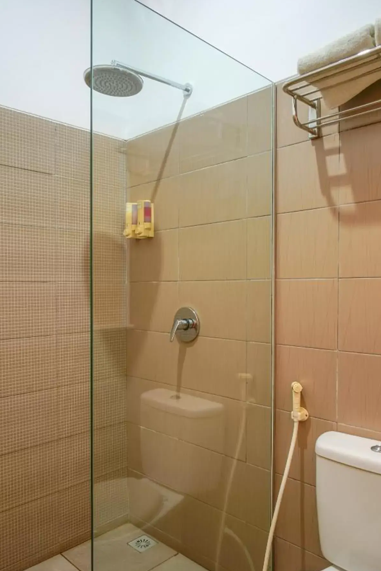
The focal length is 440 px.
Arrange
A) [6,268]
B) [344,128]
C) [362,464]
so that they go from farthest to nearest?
[6,268]
[344,128]
[362,464]

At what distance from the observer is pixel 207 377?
149 centimetres

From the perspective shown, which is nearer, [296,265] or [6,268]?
[296,265]

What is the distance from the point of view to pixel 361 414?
135cm

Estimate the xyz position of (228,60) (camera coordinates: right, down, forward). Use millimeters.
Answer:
(132, -760, 1579)

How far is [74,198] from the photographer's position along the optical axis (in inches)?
81.0

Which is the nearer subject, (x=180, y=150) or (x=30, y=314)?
(x=180, y=150)

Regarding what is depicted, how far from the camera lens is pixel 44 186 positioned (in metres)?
1.97

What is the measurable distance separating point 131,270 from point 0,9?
131 cm

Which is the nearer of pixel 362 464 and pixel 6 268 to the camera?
pixel 362 464

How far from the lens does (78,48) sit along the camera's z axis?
6.91ft

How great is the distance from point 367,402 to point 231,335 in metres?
0.49

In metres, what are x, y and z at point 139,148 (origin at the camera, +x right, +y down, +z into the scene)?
(-0.15, -0.40, 1.36)

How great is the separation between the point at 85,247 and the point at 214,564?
141cm

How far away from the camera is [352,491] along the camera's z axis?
121 cm

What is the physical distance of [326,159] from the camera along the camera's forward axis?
146cm

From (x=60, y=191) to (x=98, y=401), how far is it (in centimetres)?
116

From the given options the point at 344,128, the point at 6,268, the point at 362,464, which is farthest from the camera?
the point at 6,268

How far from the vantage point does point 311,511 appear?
145cm

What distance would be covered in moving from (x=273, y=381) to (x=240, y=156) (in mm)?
805

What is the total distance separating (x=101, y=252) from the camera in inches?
49.1

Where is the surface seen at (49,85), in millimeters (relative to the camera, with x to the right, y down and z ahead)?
(-605, -852, 2010)

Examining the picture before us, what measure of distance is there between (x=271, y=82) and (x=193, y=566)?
170cm
